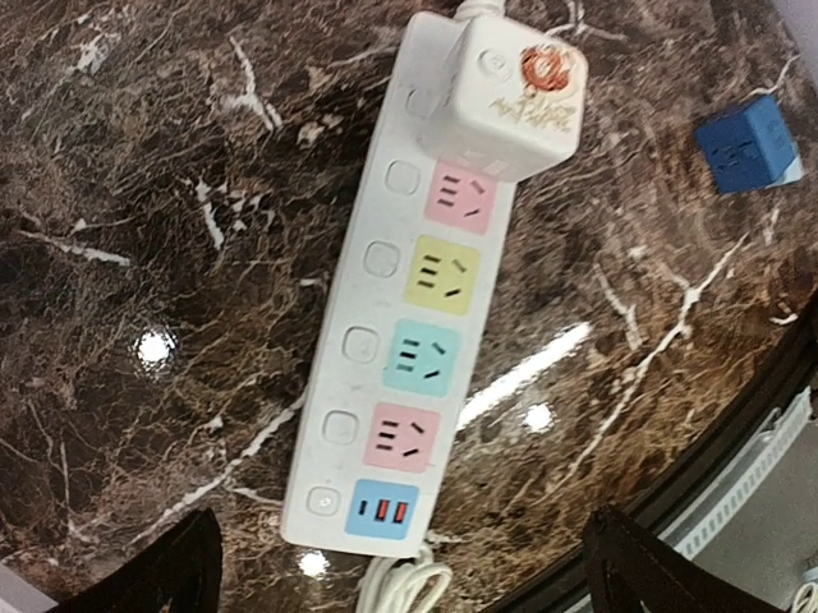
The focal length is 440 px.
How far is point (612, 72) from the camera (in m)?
0.263
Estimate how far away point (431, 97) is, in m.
0.205
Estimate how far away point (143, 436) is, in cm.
21.6
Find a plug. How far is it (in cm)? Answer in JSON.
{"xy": [504, 121], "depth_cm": 15.5}
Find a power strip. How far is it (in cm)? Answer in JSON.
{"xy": [416, 275], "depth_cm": 21.1}
